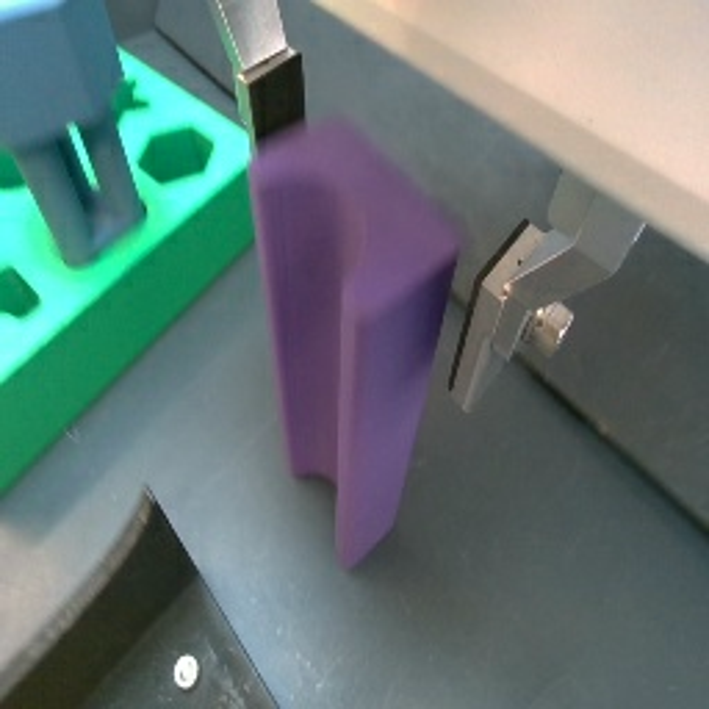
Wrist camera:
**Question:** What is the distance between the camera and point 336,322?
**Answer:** 16.4 centimeters.

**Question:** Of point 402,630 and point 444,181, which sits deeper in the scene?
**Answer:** Point 444,181.

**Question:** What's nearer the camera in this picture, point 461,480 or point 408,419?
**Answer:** Point 408,419.

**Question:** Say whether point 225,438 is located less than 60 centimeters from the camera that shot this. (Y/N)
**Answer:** Y.

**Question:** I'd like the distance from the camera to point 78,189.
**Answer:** 24.6 centimeters.

